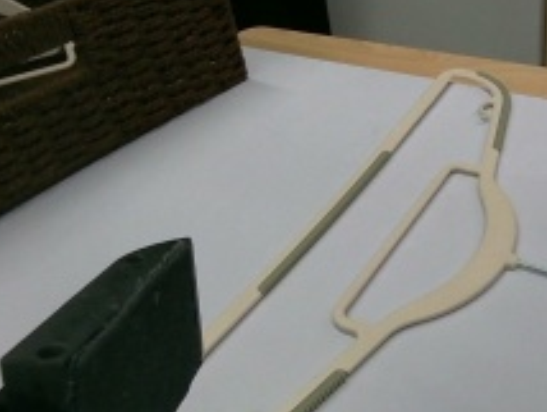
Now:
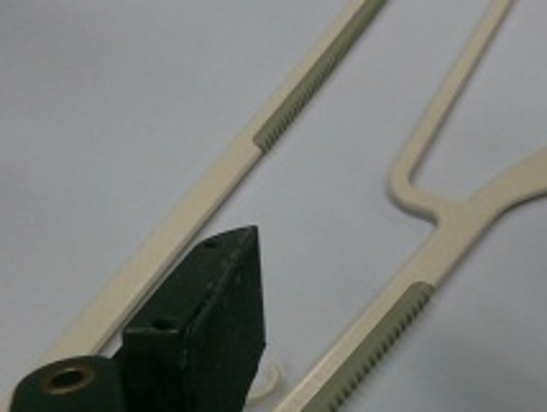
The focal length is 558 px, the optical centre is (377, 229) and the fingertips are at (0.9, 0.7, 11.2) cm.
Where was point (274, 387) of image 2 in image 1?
out of view
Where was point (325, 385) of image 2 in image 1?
out of view
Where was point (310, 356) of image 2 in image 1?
[272, 410]
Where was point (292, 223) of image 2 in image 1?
[273, 338]
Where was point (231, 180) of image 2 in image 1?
[239, 313]
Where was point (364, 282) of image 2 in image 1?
[308, 371]
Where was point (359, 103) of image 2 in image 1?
[324, 266]
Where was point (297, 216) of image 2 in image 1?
[277, 335]
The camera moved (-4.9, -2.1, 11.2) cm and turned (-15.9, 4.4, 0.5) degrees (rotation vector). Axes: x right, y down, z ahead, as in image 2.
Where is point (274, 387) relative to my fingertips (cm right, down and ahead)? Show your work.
Same point in image 1: out of view, so can't triangulate
Depth by eye ≈ 14.0 cm
Right of the camera = (x - centre x) · depth / focal length = (274 - 377) · 14.0 / 558 = -2.6 cm
Down from the camera = (y - centre y) · depth / focal length = (387 - 229) · 14.0 / 558 = 4.0 cm
From the fingertips = (right, down, depth) - fingertips = (-2.6, 4.0, 14.0) - (0.9, 0.7, 11.2) = (-3.5, 3.3, 2.8) cm
Between the fingers? no
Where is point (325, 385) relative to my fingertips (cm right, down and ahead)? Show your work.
Same point in image 1: out of view, so can't triangulate
Depth by eye ≈ 13.8 cm
Right of the camera = (x - centre x) · depth / focal length = (325 - 377) · 13.8 / 558 = -1.3 cm
Down from the camera = (y - centre y) · depth / focal length = (385 - 229) · 13.8 / 558 = 3.9 cm
From the fingertips = (right, down, depth) - fingertips = (-1.3, 3.9, 13.8) - (0.9, 0.7, 11.2) = (-2.2, 3.2, 2.6) cm
Between the fingers? no
